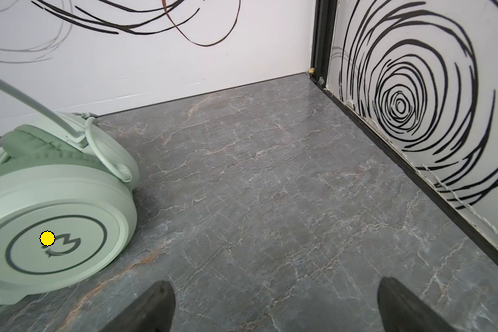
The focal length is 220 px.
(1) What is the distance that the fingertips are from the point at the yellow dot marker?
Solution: ~0.167 metres
